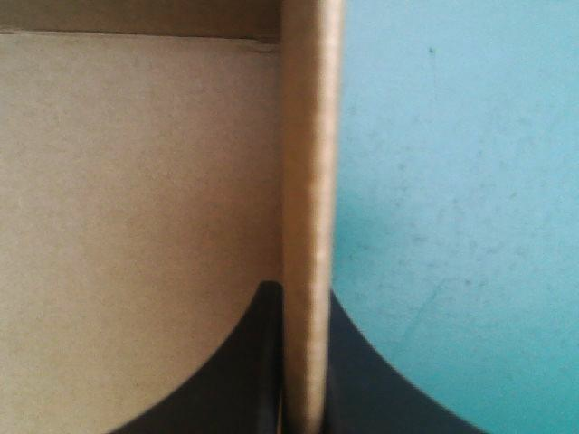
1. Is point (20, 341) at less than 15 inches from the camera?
Yes.
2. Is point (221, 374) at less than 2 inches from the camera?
No.
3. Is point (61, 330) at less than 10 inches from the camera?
Yes.
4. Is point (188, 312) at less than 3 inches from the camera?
No.
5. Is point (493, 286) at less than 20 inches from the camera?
Yes.
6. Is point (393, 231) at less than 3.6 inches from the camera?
No.
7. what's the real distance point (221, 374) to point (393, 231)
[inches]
4.4 inches.
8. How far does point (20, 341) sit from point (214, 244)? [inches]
3.4 inches.
